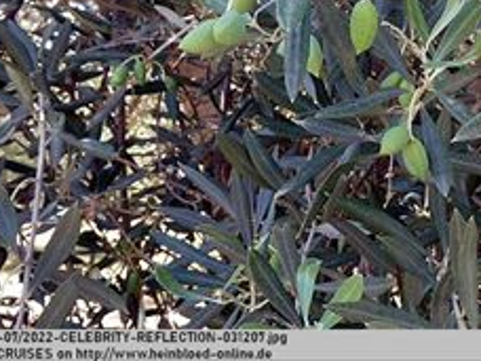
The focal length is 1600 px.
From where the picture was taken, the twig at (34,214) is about 62.3 centimeters away.
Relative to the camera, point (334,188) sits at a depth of 60.8 centimeters.
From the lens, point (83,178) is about 77.4 centimeters away.
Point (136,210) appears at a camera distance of 82.5 centimeters.
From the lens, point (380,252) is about 62.3 centimeters away.
